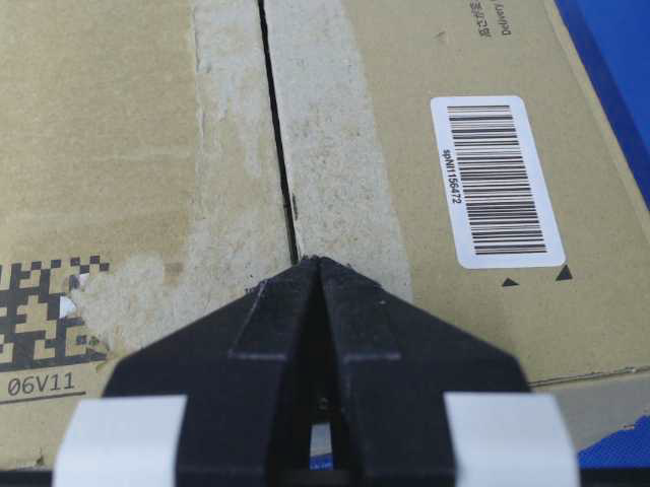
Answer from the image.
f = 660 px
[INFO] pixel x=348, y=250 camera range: 16.9 cm
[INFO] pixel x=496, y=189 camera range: 18.0 cm
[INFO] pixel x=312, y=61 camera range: 20.0 cm
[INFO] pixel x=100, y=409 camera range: 8.2 cm
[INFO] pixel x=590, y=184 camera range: 18.2 cm
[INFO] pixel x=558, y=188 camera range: 18.1 cm
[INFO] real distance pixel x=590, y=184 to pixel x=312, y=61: 8.8 cm
